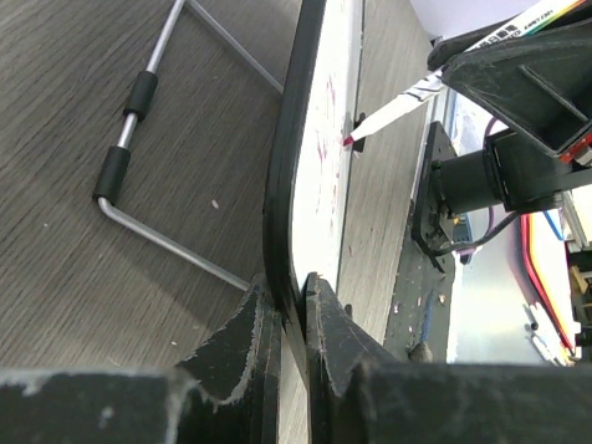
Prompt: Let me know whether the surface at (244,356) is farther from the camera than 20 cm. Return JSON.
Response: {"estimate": false}

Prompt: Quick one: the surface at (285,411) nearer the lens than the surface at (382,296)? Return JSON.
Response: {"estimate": true}

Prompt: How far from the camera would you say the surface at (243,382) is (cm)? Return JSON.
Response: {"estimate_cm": 6.9}

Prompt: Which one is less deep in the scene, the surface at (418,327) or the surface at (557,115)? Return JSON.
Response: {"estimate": "surface at (557,115)"}

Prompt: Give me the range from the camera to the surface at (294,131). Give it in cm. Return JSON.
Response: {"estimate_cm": 11.0}

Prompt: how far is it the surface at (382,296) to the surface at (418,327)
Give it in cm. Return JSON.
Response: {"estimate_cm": 6.6}

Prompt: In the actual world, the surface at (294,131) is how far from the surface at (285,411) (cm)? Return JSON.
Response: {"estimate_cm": 21.0}

